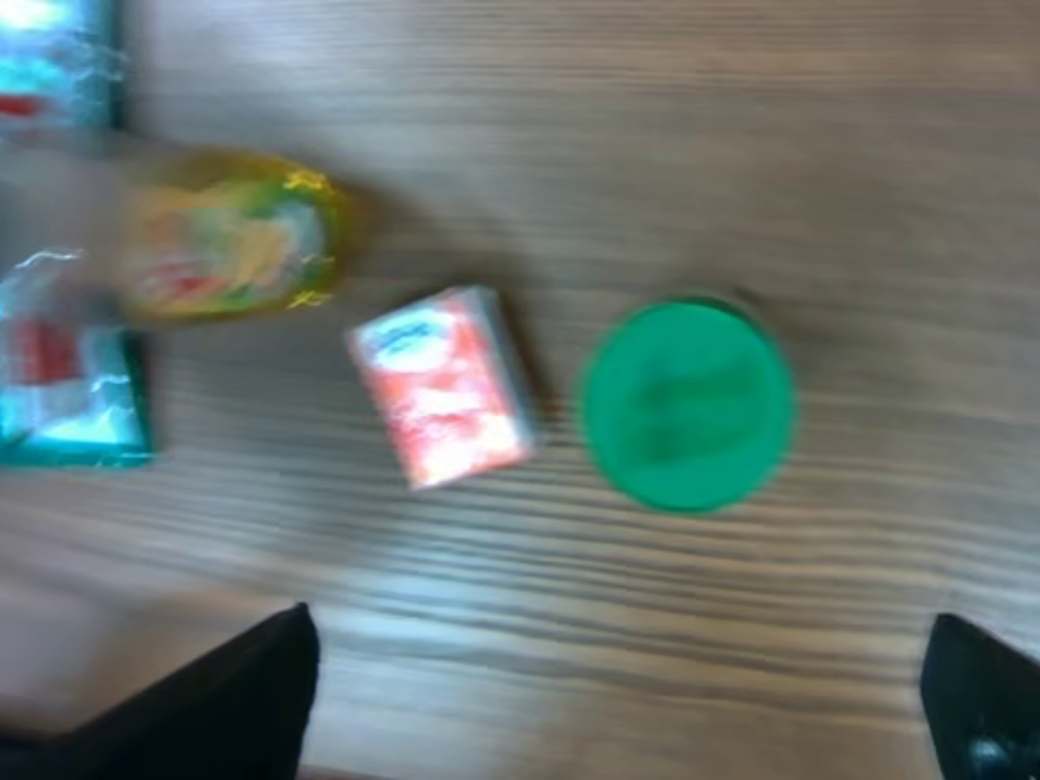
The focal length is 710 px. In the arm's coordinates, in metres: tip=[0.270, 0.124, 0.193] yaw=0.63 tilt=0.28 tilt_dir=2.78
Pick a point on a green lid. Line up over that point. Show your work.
Green lid: at (685, 404)
Spot straight below the gripper: (683, 427)
Error right in the image ≈ 0.001 m
Error up in the image ≈ 0.008 m
Image right, in the arm's axes = (cos(yaw), sin(yaw)) = (cos(0.63), sin(0.63)) = (0.808, 0.589)
Image up, in the arm's axes = (-sin(yaw), cos(yaw)) = (-0.589, 0.808)
Move = error right × image right + error up × image up = 0.001 × (0.808, 0.589) + 0.008 × (-0.589, 0.808) = (-0.004, 0.007) m
Goal = tip + move = (0.270, 0.124) + (-0.004, 0.007) = (0.266, 0.131) m
Length of the move = √((-0.004)² + 0.007²) = 0.008 m
Lined up already (within 0.02 m)? 0.008 < 0.02, so yes
